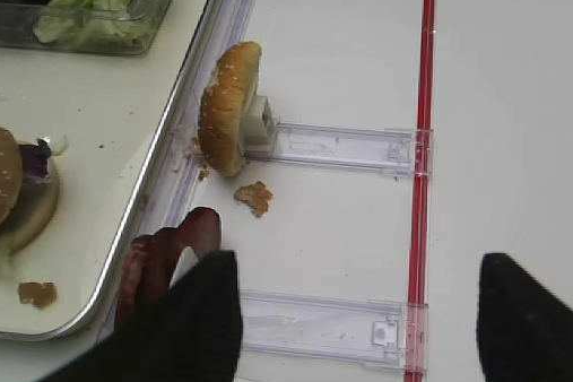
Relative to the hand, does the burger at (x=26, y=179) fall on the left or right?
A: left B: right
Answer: A
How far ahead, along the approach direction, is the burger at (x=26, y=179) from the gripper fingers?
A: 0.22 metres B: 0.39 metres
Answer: A
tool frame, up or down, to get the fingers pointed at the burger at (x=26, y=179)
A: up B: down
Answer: B
